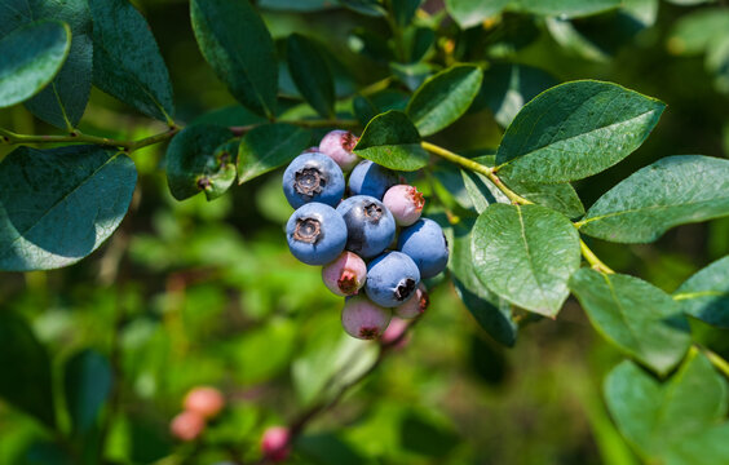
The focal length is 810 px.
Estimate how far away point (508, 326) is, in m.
0.213
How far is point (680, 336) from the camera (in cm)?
16.7
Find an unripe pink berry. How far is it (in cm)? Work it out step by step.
Position in the image: (363, 318)
Edges: (341, 310), (387, 326)
Size in the image = √((387 − 341)² + (326 − 310)²) = 49 px
Real size ≈ 1.2 cm
Depth = focal length × real size ÷ size in the image = 810 × 1.2 ÷ 49 = 19.8 cm
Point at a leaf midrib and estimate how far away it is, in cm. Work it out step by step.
Position in the image: (571, 137)
Edges: (496, 165), (657, 110)
Size in the image = √((657 − 496)² + (165 − 110)²) = 170 px
Real size ≈ 4.3 cm
Depth = focal length × real size ÷ size in the image = 810 × 4.3 ÷ 170 = 20.5 cm
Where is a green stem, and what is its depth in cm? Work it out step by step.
Position in the image: (508, 194)
Edges: (420, 142), (614, 271)
Size in the image = √((614 − 420)² + (271 − 142)²) = 233 px
Real size ≈ 5.6 cm
Depth = focal length × real size ÷ size in the image = 810 × 5.6 ÷ 233 = 19.5 cm
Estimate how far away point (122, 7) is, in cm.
20.7
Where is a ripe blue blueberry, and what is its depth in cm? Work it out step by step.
Position in the image: (367, 225)
Edges: (354, 196), (378, 253)
Size in the image = √((378 − 354)² + (253 − 196)²) = 62 px
Real size ≈ 1.4 cm
Depth = focal length × real size ÷ size in the image = 810 × 1.4 ÷ 62 = 18.3 cm
